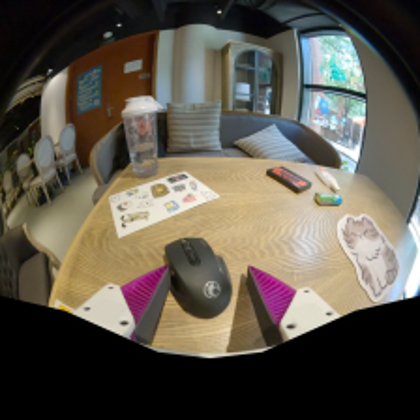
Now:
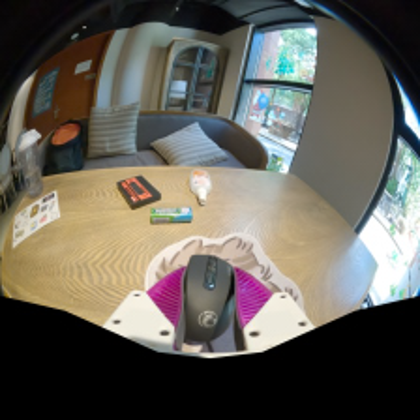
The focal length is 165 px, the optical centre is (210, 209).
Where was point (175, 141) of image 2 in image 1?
[260, 141]
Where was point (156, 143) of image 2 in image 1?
[241, 142]
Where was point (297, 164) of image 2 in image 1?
[363, 167]
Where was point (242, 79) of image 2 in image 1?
[302, 84]
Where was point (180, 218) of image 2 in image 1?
[336, 202]
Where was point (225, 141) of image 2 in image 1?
[302, 144]
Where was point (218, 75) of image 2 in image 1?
[277, 79]
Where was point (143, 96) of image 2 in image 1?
[206, 97]
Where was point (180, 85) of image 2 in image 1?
[244, 87]
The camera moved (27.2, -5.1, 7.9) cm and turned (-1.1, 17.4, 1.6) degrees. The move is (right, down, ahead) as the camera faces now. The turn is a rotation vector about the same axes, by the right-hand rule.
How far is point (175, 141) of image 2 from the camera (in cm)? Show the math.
In image 1: (260, 141)
Lens distortion: too large to triangulate
Depth by eye ≈ 113.3 cm
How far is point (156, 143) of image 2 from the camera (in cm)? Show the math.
In image 1: (241, 142)
Lens distortion: too large to triangulate
Depth by eye ≈ 117.1 cm
